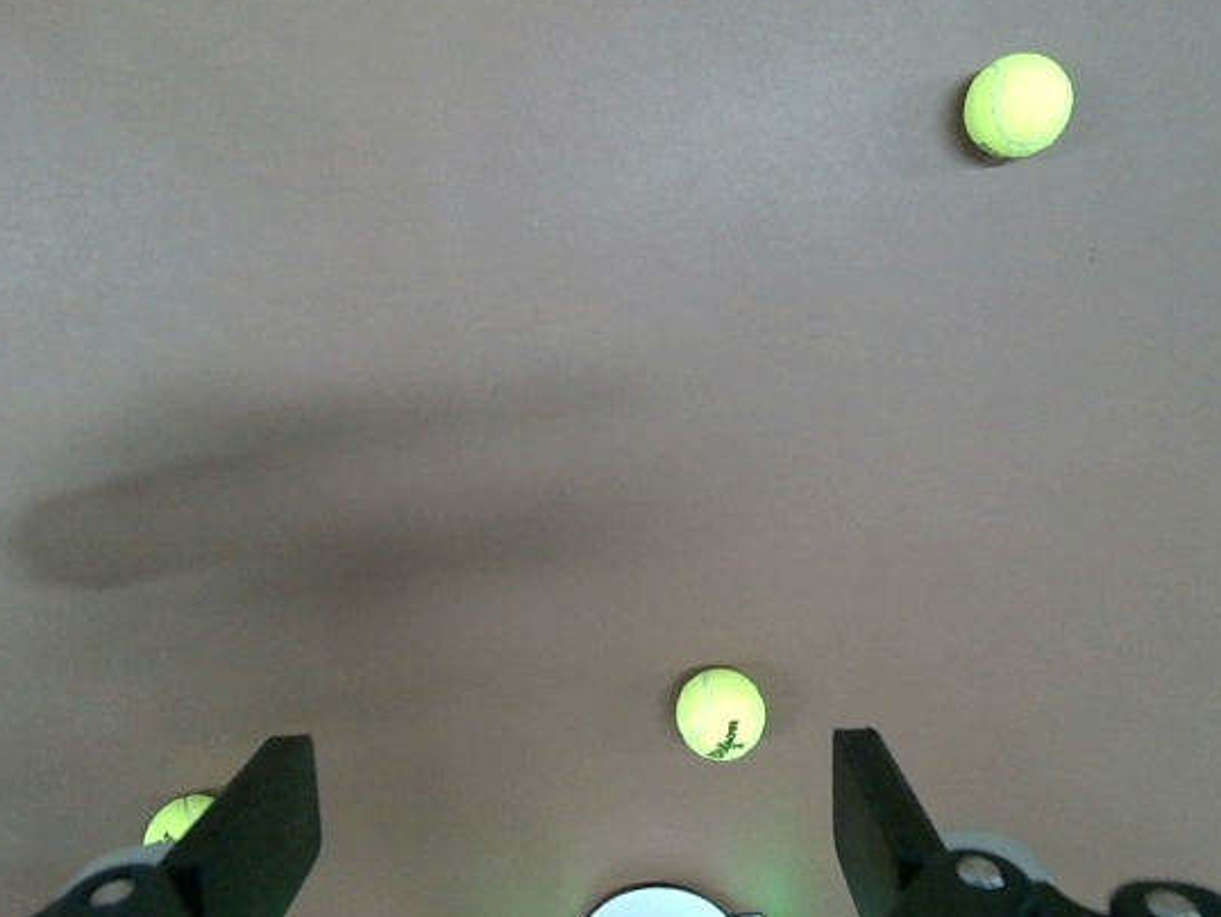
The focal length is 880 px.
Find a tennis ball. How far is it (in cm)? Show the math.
Pixel: (1020, 98)
Endpoints: (1019, 53), (1019, 157)
Span in the image = 157 - 53 = 104 px
Physical span ≈ 6.5 cm
Depth = focal length × physical span / span in the image = 880 × 6.5 / 104 = 55.0 cm
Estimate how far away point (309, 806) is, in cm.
15.9
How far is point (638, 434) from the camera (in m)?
0.668
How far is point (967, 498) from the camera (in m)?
0.674
